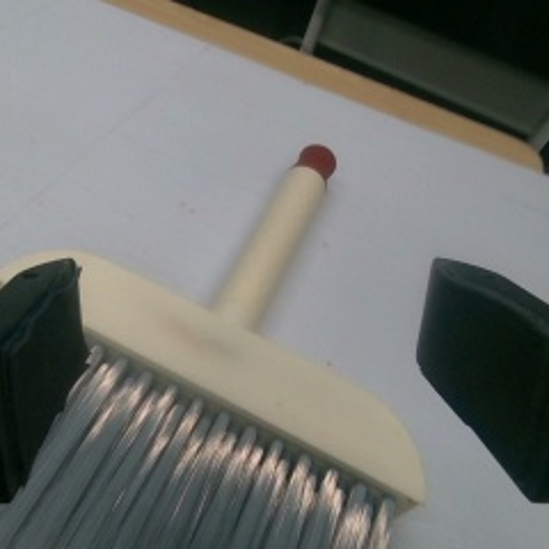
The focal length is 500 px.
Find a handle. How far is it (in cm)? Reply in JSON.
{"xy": [250, 284], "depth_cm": 22.7}
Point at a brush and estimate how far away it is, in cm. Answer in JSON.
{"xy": [218, 449], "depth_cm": 16.1}
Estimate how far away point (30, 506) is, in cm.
14.3
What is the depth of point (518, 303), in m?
0.077
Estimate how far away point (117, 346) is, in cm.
17.8
